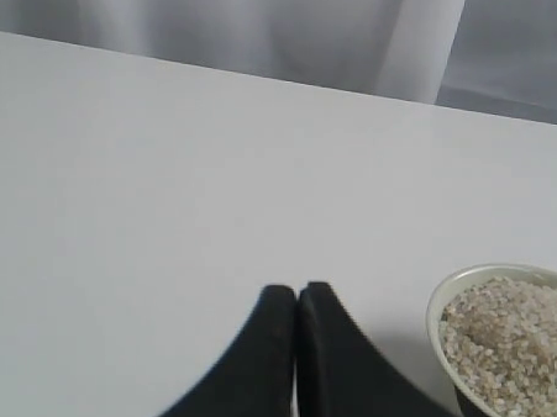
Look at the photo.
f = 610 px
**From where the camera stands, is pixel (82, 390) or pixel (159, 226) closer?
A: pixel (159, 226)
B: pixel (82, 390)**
B

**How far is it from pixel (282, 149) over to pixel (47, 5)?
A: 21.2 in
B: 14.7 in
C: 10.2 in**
B

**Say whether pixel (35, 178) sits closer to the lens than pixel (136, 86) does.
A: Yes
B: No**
A

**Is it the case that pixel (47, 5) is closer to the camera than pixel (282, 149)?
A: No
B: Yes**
A

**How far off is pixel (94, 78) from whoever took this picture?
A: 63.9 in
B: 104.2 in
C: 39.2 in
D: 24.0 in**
D

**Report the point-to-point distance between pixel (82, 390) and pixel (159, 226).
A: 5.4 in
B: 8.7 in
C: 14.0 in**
A

